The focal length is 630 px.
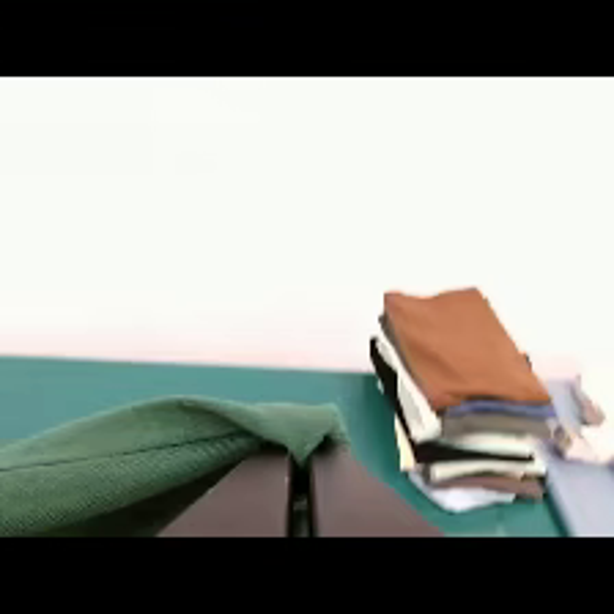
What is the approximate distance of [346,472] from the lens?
130 millimetres

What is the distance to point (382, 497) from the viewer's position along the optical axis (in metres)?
0.12

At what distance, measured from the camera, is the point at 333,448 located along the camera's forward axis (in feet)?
0.48

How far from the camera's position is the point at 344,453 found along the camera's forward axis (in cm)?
14.0

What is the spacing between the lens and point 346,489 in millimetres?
122

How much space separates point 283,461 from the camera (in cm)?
13.6

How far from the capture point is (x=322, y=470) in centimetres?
13.5

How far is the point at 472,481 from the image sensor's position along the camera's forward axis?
587mm

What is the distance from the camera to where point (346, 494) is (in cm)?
12.0
